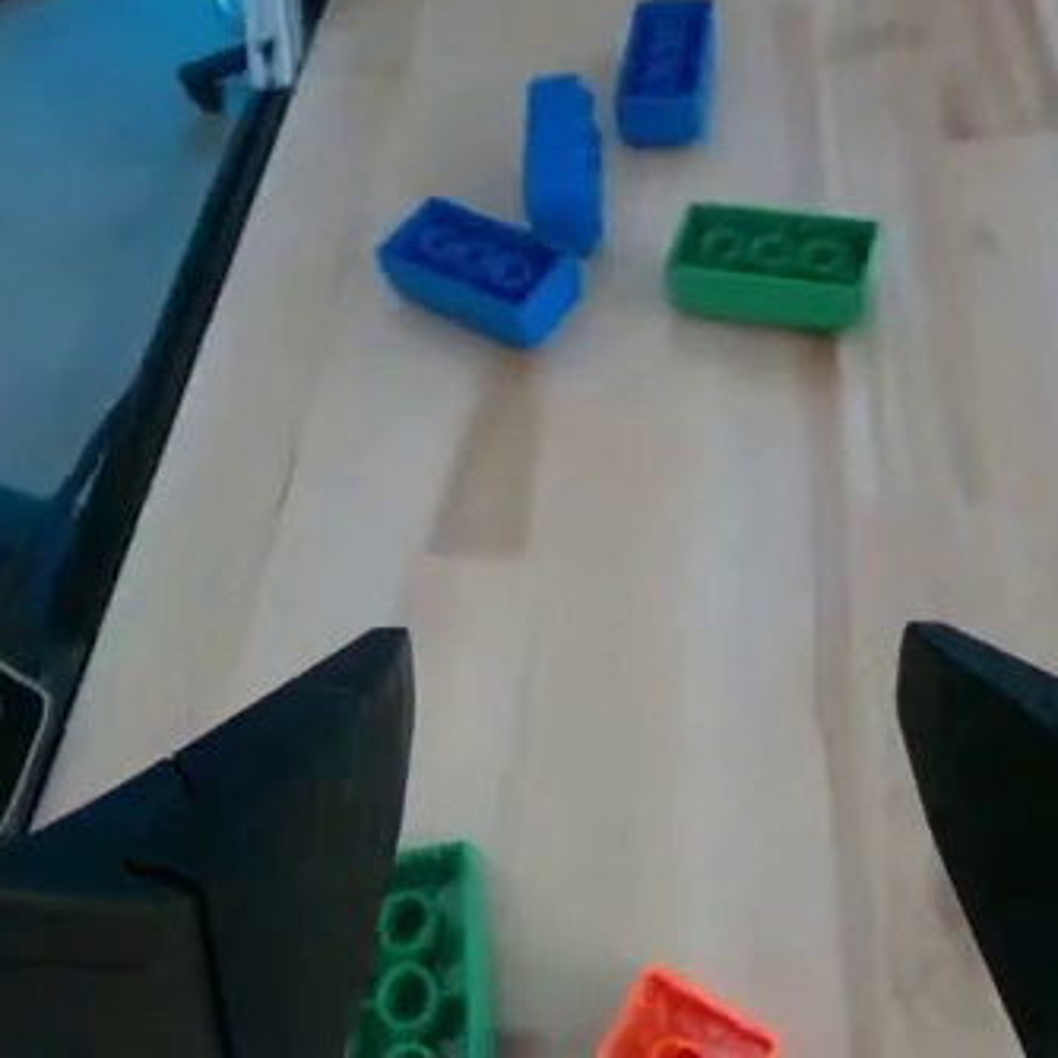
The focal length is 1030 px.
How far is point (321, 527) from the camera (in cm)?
32.5
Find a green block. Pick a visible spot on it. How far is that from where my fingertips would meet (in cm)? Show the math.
Where the fingertips would meet: pixel (667, 665), depth ≈ 10.9 cm
Green block: pixel (774, 267), depth ≈ 32.9 cm
Ahead = object depth - fingertip depth = 32.9 - 10.9 = 22.0 cm
Right of the fingertips ≈ 5.6 cm
Down from the fingertips ≈ -9.0 cm
Distance = √(ahead² + right² + down²) = √(22.0² + 5.6² + (-9.0)²) = 24.4 cm
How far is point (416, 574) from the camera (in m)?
0.31
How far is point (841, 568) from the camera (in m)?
0.29
